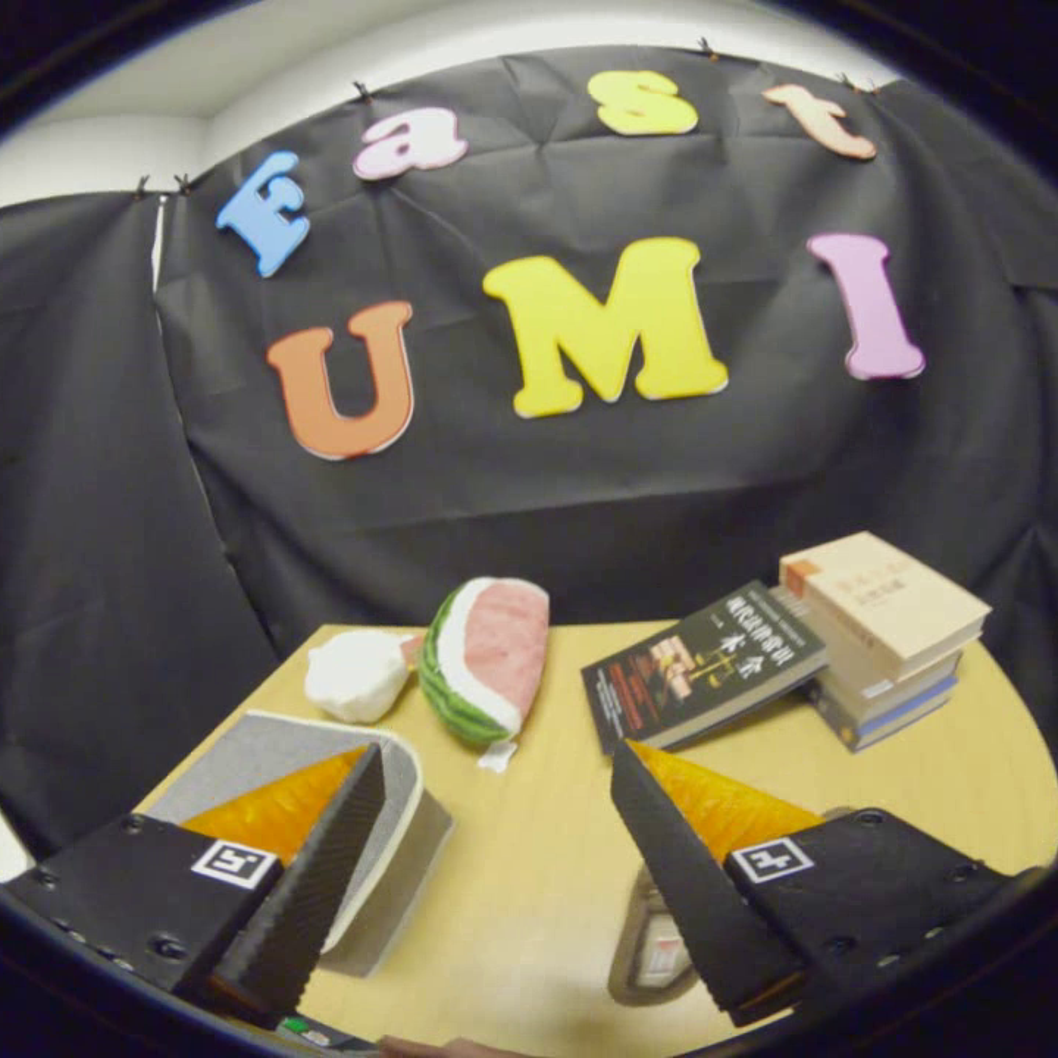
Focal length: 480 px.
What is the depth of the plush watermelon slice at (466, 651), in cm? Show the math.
Actual size ≈ 14.6 cm
Edge pixels: (425, 638), (540, 676)
Apparent size = √((540 - 425)² + (676 - 638)²) = 121 px
Distance = focal length × actual size / apparent size = 480 × 14.6 / 121 = 57.9 cm
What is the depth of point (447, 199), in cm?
64.8
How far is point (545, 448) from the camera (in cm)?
78.1
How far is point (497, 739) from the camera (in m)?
0.480
